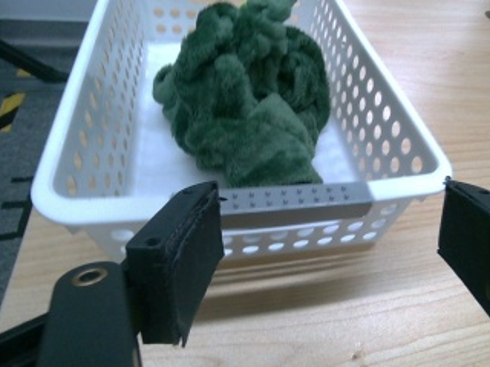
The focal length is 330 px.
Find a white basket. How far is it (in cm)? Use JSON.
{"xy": [115, 167], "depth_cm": 19.0}
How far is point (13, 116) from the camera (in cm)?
102.0
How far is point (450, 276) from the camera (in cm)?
20.2
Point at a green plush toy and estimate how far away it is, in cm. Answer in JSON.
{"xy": [241, 89], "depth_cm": 17.4}
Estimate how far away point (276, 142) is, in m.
0.181
